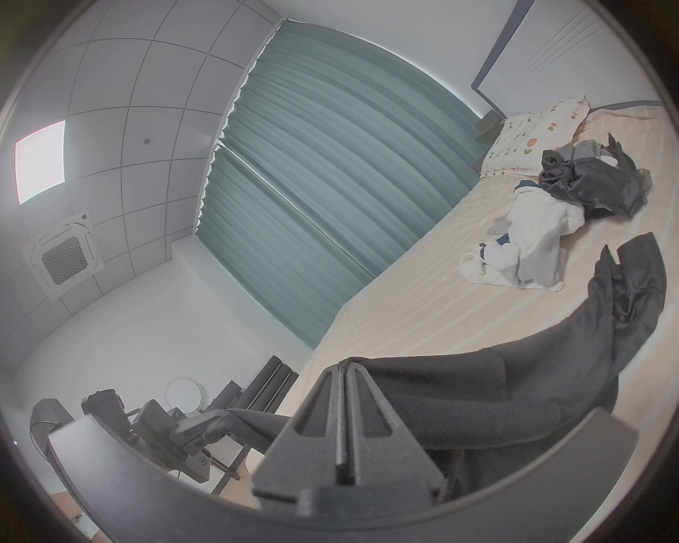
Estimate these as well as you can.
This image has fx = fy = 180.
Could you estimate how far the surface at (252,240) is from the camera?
7 ft
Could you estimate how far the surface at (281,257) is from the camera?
7 ft
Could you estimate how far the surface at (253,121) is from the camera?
5 ft
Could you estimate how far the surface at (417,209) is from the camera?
5 ft
